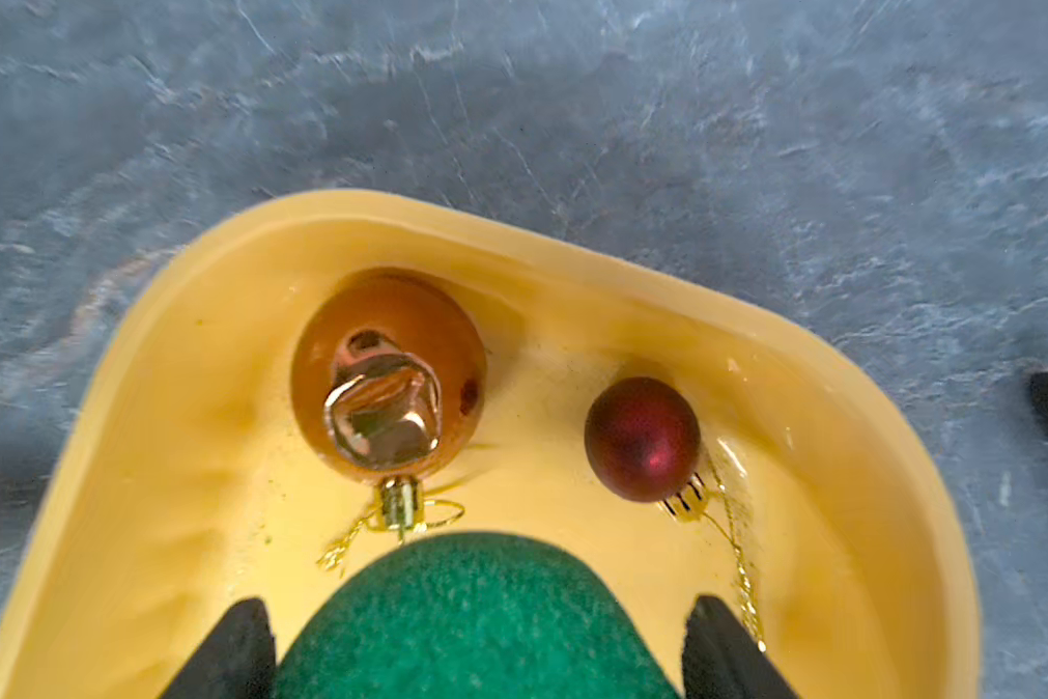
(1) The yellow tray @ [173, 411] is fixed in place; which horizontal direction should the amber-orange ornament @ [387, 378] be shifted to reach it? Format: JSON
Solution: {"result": "left"}
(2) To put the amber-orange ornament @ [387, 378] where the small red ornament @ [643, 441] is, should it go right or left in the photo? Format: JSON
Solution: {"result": "right"}
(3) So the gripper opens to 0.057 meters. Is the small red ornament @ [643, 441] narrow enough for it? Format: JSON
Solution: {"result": true}
